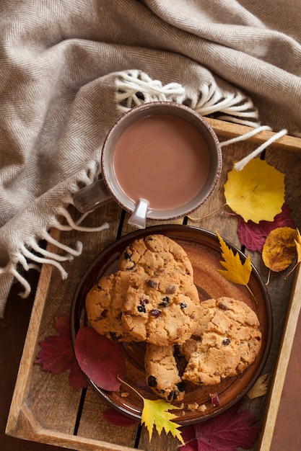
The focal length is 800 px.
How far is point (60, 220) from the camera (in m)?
0.75
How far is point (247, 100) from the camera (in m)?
0.77
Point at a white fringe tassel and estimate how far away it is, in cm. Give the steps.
Location: (258, 150)
Edges: (234, 168), (286, 130)
Size in pixels = √((286 - 234)² + (168 - 130)²) = 64 px
Physical size ≈ 6.0 cm
Distance from the camera = focal length × physical size / size in pixels = 800 × 6.0 / 64 = 75.0 cm
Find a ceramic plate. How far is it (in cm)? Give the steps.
Location: (206, 289)
Edges: (170, 225), (190, 423)
Size in pixels = √((190 - 170)² + (423 - 225)²) = 199 px
Physical size ≈ 18.4 cm
Distance from the camera = focal length × physical size / size in pixels = 800 × 18.4 / 199 = 74.0 cm
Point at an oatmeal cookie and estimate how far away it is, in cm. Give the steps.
Location: (221, 341)
Edges: (195, 382), (245, 303)
Size in pixels = √((245 - 195)² + (382 - 303)²) = 93 px
Physical size ≈ 8.3 cm
Distance from the camera = focal length × physical size / size in pixels = 800 × 8.3 / 93 = 71.4 cm
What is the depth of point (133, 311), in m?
0.70
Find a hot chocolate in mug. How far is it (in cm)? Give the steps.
Location: (156, 163)
Edges: (79, 210), (213, 130)
Size in pixels = √((213 - 79)² + (210 - 130)²) = 156 px
Physical size ≈ 13.8 cm
Distance from the camera = focal length × physical size / size in pixels = 800 × 13.8 / 156 = 70.8 cm
